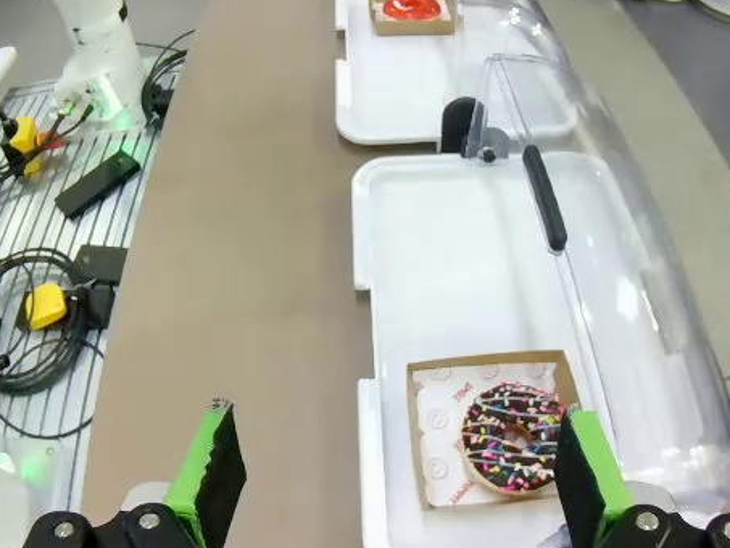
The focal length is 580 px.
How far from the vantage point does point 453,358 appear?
19.44 inches

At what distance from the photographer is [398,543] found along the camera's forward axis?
41.8 cm

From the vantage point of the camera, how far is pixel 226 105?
2.552 feet

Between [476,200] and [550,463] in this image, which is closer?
[550,463]

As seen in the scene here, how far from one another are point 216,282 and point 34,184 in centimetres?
56.2

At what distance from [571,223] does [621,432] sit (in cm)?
16.2

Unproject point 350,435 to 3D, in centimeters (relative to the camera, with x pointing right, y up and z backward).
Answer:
(-1.3, -14.1, -49.6)

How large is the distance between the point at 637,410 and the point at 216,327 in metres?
0.398

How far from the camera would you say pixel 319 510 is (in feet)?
1.501

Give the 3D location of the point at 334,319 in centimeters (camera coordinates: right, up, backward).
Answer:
(-3.0, -4.5, -56.7)

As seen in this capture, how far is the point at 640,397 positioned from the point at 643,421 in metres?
0.016

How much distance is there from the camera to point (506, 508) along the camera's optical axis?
1.400 ft

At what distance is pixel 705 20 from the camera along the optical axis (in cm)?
266.6

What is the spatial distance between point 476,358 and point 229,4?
0.811m

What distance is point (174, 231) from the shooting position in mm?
644

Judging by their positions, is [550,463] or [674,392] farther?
[550,463]

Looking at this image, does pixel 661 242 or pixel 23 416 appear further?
pixel 23 416

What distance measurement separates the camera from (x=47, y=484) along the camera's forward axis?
603 millimetres

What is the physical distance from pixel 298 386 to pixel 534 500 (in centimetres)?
23.1

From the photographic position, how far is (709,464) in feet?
1.010

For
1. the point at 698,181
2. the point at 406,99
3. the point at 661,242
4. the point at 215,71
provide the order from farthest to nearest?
the point at 698,181 → the point at 215,71 → the point at 406,99 → the point at 661,242

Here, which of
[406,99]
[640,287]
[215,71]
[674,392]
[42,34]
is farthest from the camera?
[42,34]

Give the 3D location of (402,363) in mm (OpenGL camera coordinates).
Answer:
(34, -82, -528)
